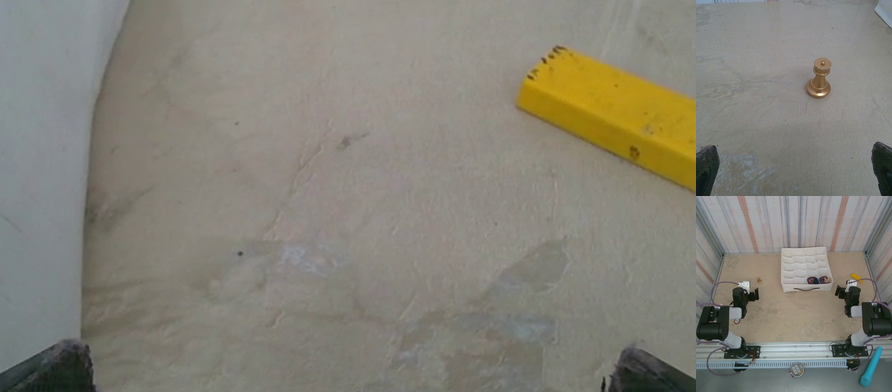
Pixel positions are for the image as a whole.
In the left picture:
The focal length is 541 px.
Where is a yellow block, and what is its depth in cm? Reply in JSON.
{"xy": [657, 129], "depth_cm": 19.1}
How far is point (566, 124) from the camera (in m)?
0.21
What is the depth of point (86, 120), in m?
0.22
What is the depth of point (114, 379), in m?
0.16
